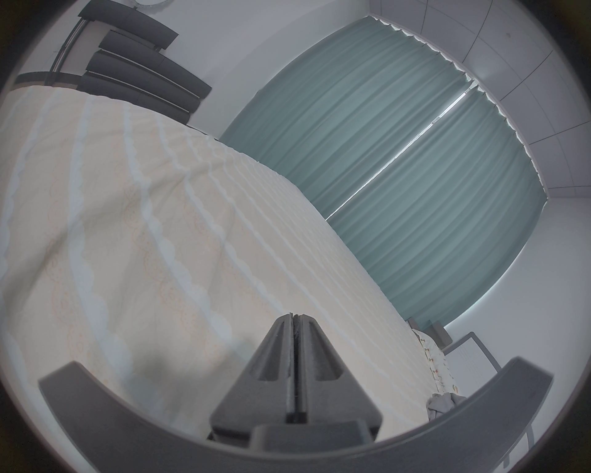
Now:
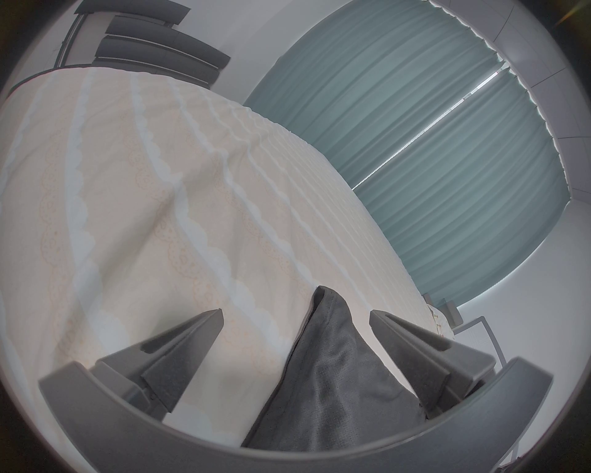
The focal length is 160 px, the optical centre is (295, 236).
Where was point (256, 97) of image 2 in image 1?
[234, 129]
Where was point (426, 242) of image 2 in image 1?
[405, 266]
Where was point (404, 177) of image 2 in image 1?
[378, 203]
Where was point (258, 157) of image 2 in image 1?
[199, 186]
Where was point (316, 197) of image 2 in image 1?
[271, 229]
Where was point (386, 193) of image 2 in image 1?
[362, 220]
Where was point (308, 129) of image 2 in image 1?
[284, 160]
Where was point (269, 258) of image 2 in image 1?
[167, 310]
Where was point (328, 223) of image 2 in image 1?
[280, 259]
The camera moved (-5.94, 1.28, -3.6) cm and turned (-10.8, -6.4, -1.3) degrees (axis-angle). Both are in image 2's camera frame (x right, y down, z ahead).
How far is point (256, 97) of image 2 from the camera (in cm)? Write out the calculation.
Match in image 1: (234, 129)
Lens distortion: too large to triangulate
Depth ~ 148.8 cm
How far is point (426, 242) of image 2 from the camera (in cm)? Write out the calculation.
Match in image 1: (405, 266)
Lens distortion: too large to triangulate
Depth ~ 119.5 cm
